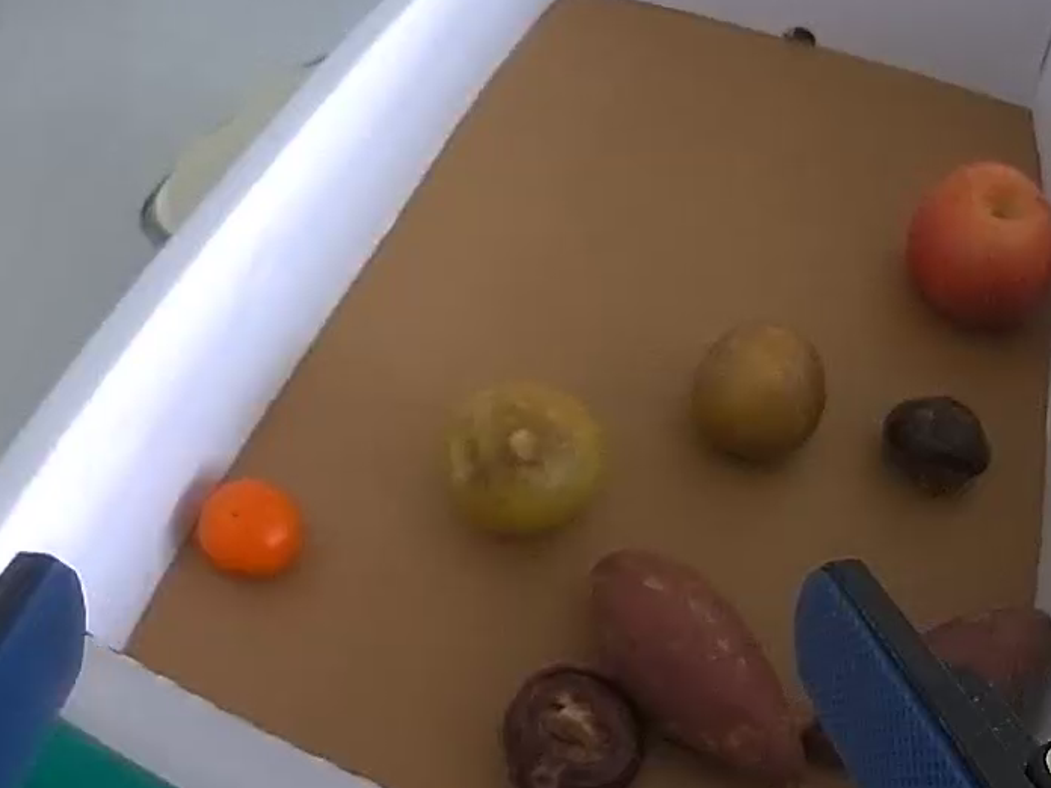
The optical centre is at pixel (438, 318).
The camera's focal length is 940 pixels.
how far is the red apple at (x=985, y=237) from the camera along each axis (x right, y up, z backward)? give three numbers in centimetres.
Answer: (21.3, 2.6, -31.4)
